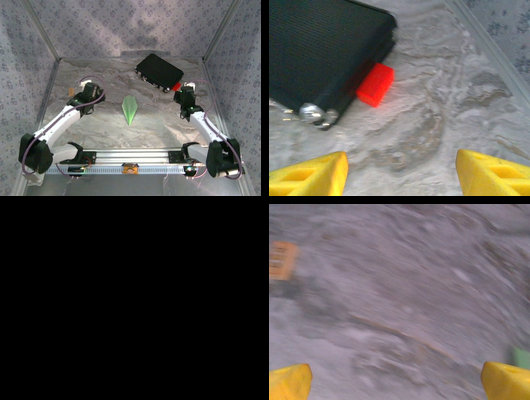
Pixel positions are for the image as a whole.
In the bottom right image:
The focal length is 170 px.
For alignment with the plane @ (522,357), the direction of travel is right.
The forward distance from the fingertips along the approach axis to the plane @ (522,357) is 5.1in.
